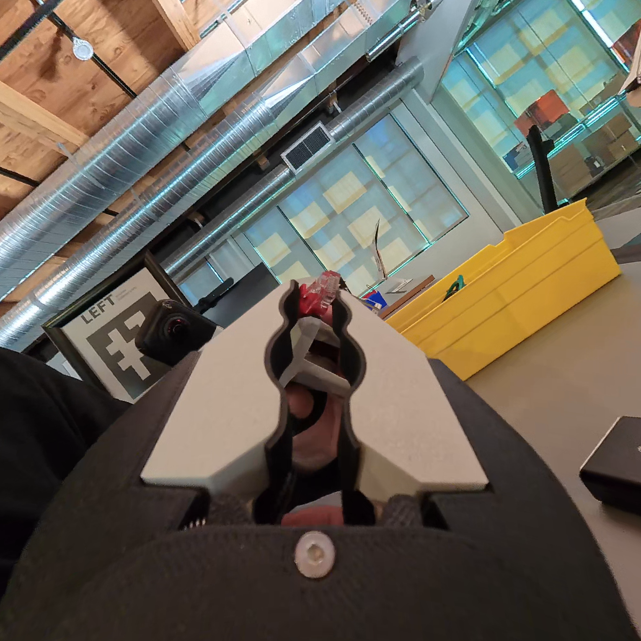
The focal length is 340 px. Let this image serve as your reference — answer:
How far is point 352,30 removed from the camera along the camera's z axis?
3.154 meters

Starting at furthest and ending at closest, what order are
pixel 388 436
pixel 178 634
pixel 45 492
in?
pixel 45 492 → pixel 388 436 → pixel 178 634

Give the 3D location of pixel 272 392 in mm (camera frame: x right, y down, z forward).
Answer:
(-12, 18, 81)

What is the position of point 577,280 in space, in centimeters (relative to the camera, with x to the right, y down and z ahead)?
(31.2, -4.8, 42.0)

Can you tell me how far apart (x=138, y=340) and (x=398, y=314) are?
48.4cm

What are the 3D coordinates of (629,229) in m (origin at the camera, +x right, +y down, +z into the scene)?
(0.477, -0.141, 0.535)

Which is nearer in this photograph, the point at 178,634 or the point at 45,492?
the point at 178,634

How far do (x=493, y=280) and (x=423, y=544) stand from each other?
42.7 centimetres

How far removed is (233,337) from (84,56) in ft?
10.288

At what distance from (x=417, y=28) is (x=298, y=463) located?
539.7 cm

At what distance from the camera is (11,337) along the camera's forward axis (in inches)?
137.07

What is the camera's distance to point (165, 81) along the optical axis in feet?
8.281

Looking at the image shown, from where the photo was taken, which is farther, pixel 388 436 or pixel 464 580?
pixel 388 436

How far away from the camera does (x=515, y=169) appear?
4.811m

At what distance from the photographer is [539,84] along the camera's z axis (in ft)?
15.667

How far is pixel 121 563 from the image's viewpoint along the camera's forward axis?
48 millimetres

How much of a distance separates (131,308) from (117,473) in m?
0.677

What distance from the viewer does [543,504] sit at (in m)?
0.061

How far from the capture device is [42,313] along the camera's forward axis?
3491mm

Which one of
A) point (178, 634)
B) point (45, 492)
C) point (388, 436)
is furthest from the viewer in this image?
point (45, 492)

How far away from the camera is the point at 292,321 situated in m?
0.130

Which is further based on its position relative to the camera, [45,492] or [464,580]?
[45,492]

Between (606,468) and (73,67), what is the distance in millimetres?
3570
